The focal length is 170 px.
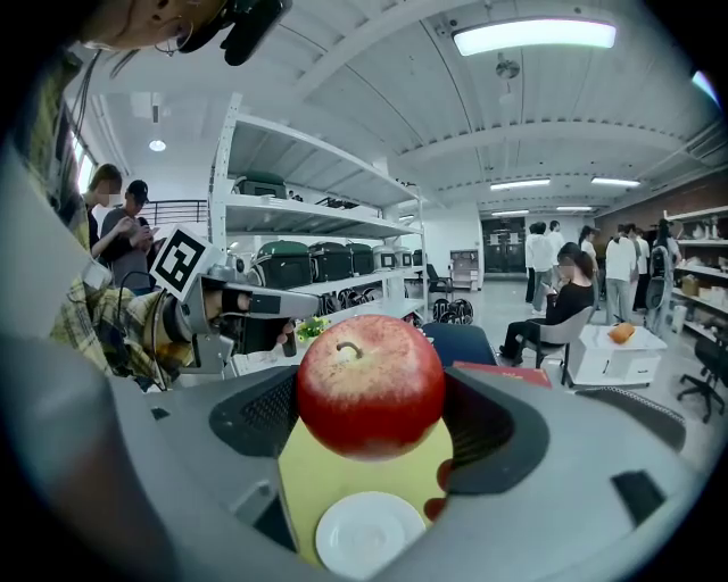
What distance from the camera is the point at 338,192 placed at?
5.289ft

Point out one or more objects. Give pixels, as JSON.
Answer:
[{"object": "plate", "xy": [367, 532]}, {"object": "apple", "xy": [370, 387]}]

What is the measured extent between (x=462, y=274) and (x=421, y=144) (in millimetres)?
3878

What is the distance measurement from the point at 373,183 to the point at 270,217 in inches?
39.95

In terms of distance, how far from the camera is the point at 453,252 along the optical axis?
4964 millimetres

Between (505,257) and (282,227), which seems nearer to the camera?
(282,227)

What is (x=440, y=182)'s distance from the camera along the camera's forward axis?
138.33 inches

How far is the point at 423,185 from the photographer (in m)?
3.471

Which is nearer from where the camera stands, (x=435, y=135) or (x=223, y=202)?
(x=223, y=202)

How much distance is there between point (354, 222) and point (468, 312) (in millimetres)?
2302

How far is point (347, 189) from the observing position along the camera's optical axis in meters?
1.546

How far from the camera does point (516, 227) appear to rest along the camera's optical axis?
176.27 inches

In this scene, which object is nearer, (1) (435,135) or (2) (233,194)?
(2) (233,194)

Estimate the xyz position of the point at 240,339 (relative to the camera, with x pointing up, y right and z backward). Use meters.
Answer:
(-0.071, -0.170, -0.192)

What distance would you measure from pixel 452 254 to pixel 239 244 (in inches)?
331.47

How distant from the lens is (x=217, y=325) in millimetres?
160

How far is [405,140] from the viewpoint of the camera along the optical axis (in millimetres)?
2056

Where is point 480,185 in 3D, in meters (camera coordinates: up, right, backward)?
(2.445, 2.729, -3.386)
